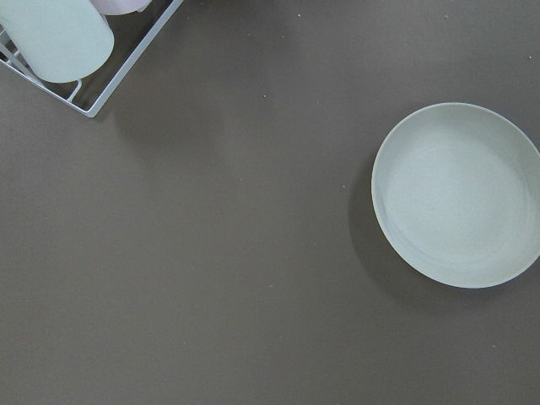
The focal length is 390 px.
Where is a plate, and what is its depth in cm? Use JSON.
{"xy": [456, 176], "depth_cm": 44.0}
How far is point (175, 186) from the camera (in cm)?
41.2
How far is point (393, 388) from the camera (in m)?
0.395
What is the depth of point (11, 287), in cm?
38.1
